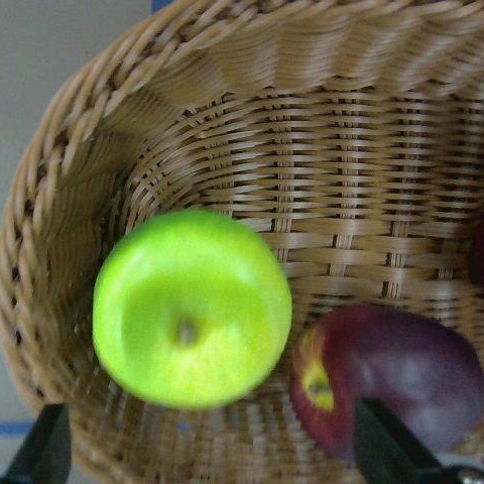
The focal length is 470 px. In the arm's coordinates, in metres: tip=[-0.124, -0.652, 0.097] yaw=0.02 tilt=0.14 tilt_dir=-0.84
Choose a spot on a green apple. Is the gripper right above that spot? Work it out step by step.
Green apple: pixel (191, 313)
Spot straight below the gripper: (179, 309)
Gap right in the picture ~ -0.003 m
Gap up in the picture ~ 0.024 m
Picture right, in the arm's axes = (cos(yaw), sin(yaw)) = (cos(0.02), sin(0.02)) = (1.000, 0.020)
Picture up, in the arm's axes = (-sin(yaw), cos(yaw)) = (-0.020, 1.000)
Move = gap right * picture right + gap up * picture up = -0.003 * (1.000, 0.020) + 0.024 * (-0.020, 1.000) = (-0.003, 0.024) m
Goal = tip + move = (-0.124, -0.652) + (-0.003, 0.024) = (-0.127, -0.628) m
Length of the move = sqrt((-0.003)**2 + 0.024**2) = 0.024 m
Lined up (within 0.02 m)? 0.024 >= 0.02, so no
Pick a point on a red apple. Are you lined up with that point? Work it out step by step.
Red apple: pixel (397, 357)
Spot straight below the gripper: (179, 309)
Gap right in the picture ~ 0.090 m
Gap up in the picture ~ -0.007 m
Picture right, in the arm's axes = (cos(yaw), sin(yaw)) = (cos(0.02), sin(0.02)) = (1.000, 0.020)
Picture up, in the arm's axes = (-sin(yaw), cos(yaw)) = (-0.020, 1.000)
Move = gap right * picture right + gap up * picture up = 0.090 * (1.000, 0.020) + (-0.007) * (-0.020, 1.000) = (0.090, -0.005) m
Goal = tip + move = (-0.124, -0.652) + (0.090, -0.005) = (-0.034, -0.657) m
Length of the move = sqrt(0.090**2 + (-0.005)**2) = 0.090 m
Lined up (within 0.02 m)? 0.090 >= 0.02, so no
